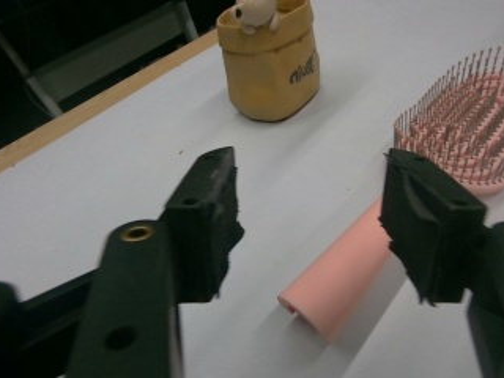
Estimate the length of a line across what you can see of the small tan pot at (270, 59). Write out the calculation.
True size ≈ 7.2 cm
Edges: (265, 25), (282, 118)
Apparent size = √((282 - 265)² + (118 - 25)²) = 95 px
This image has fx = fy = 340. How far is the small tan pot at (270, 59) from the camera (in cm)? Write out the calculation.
Distance = focal length · true size / apparent size = 340 · 7.2 / 95 = 25.8 cm
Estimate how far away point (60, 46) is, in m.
1.422
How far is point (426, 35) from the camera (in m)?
0.349
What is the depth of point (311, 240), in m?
0.200
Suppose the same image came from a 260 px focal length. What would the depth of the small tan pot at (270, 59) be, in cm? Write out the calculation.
Distance = focal length · true size / apparent size = 260 · 7.2 / 95 = 19.7 cm
